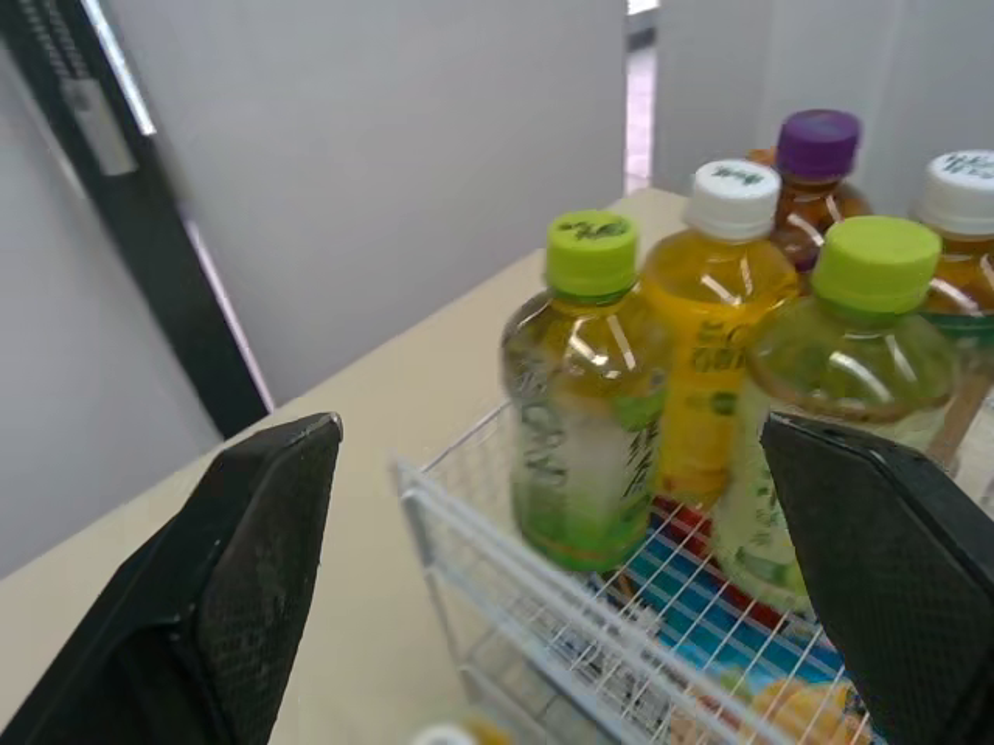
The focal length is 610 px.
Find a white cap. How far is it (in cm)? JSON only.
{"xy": [733, 197], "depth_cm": 20.8}
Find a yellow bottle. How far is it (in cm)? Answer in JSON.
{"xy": [716, 275], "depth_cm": 22.6}
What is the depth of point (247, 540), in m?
0.065
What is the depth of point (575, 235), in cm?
19.1
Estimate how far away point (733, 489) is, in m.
0.256
